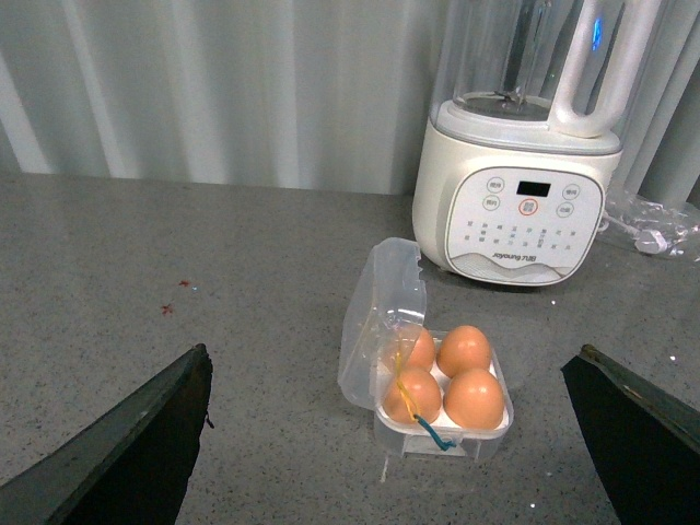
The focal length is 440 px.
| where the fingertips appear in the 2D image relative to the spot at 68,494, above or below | above |
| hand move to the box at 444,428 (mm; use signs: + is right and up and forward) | [57, -176, 128] |
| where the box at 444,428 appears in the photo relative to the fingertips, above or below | below |
